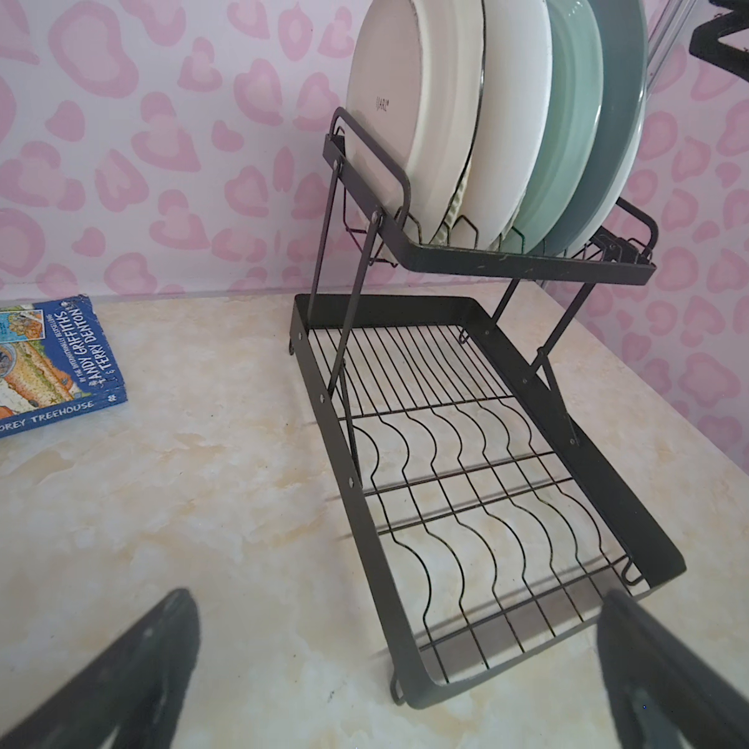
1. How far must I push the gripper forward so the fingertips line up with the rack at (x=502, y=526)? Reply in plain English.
Still 10.4 inches.
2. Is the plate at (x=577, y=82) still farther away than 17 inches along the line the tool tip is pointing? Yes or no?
no
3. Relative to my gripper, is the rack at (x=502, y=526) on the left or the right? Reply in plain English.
Easy: right.
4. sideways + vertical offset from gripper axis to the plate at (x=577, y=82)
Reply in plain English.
4.8 inches to the right and 4.9 inches up in the gripper frame.
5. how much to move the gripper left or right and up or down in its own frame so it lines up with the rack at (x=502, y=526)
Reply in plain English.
The alignment correction needed for the rack at (x=502, y=526) in the end effector's frame is 4.7 inches to the right and 9.6 inches down.
